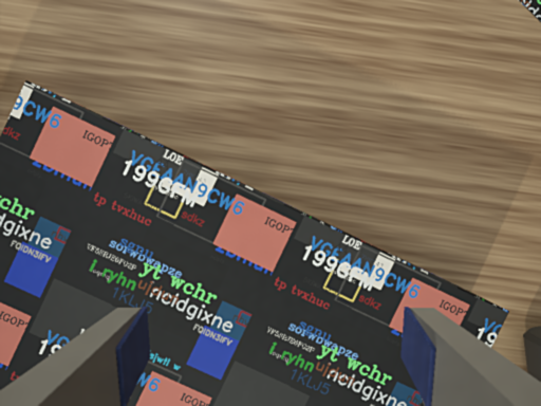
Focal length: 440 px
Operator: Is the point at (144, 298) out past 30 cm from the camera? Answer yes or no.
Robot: no
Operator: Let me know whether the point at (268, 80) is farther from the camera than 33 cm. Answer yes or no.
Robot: no
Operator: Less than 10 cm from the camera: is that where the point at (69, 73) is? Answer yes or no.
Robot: no
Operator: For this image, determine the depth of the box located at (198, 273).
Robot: 18.7 cm
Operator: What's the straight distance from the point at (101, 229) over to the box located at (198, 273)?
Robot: 4.5 cm
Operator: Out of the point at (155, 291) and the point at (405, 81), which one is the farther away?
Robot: the point at (405, 81)
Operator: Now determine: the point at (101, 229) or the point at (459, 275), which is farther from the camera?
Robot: the point at (459, 275)
